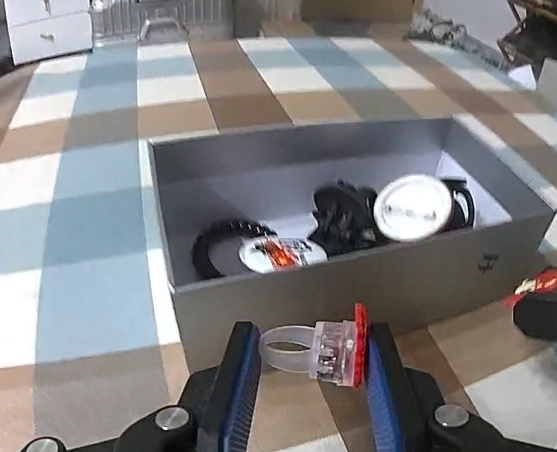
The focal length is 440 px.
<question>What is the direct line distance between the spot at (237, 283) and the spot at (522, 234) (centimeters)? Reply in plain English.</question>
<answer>The Euclidean distance from the spot at (237, 283) to the spot at (522, 234) measures 13.6 centimeters.</answer>
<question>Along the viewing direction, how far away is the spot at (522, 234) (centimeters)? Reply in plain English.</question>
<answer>In camera coordinates, the spot at (522, 234) has a depth of 18.3 centimeters.</answer>
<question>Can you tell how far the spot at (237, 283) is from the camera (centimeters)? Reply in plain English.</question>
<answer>The spot at (237, 283) lies at roughly 13.8 centimeters from the camera.</answer>
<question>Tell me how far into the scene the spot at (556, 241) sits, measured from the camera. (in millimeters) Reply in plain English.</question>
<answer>The spot at (556, 241) lies at roughly 261 millimeters from the camera.</answer>
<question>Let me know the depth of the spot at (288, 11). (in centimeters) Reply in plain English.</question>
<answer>The depth of the spot at (288, 11) is 156.3 centimeters.</answer>
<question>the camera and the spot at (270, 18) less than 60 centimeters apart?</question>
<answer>Nope</answer>
